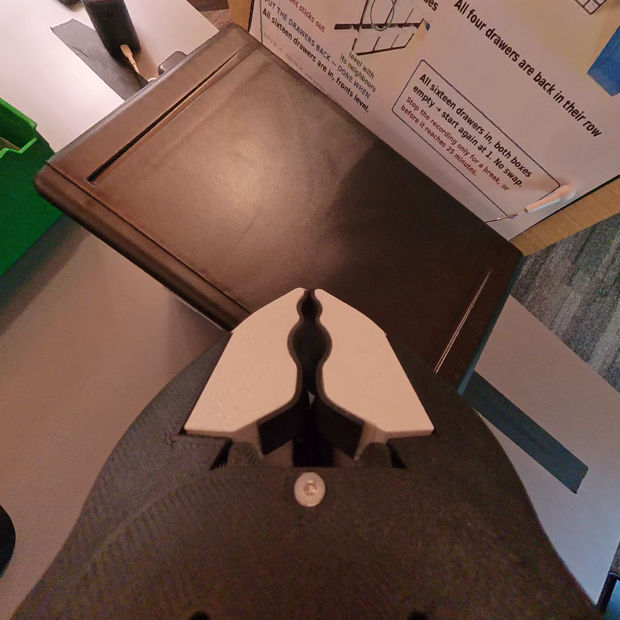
Input: Tell me the depth offset from the point at (527,457) to the point at (599,351). Roughly is fine.
Output: approx. 37 inches
Input: depth of the point at (63,138) relative to the point at (239,233), how much more
Roughly is fine.
Output: approx. 8 inches
Input: Find the distance between the point at (470,54) and the camera. Roughly is fine.
Output: approx. 6 inches
Input: How far into the scene is the point at (151,139), counting from the camera? Roughly is fine.
Output: approx. 6 inches
Input: How far into the scene is the point at (585,139), counting from the camera? Roughly is fine.
Output: approx. 6 inches
Input: How far is the point at (239,233) to the point at (470,54)? Roughly is fine.
Output: approx. 7 inches
Input: Let me check the distance from the point at (63,138) to the point at (151,139). Roughly is fine.
Output: approx. 13 inches
